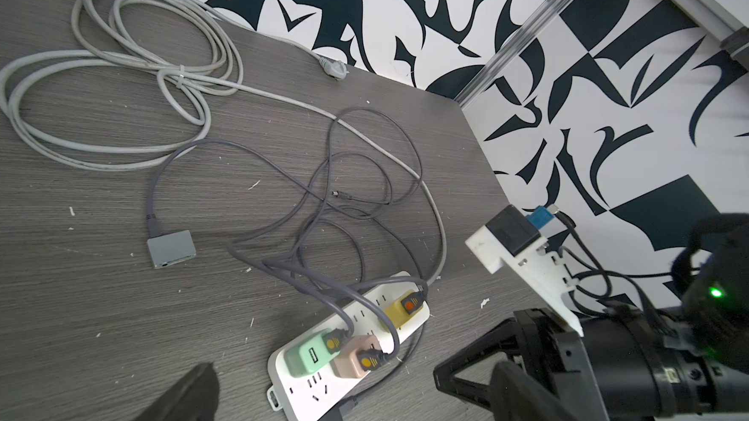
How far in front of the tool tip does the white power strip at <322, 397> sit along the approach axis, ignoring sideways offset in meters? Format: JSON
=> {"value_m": 0.119}
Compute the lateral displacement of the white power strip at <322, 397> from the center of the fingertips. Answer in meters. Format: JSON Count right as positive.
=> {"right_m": -0.027}
